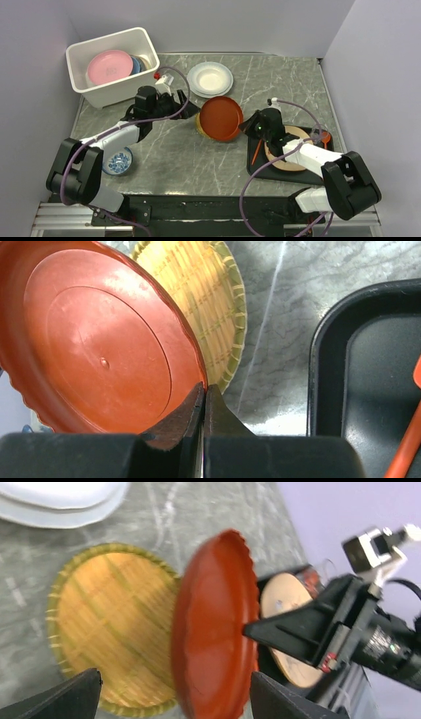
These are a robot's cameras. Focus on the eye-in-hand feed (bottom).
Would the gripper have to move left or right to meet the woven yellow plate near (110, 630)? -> Left.
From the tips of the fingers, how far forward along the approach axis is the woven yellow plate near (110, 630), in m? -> 0.107 m.
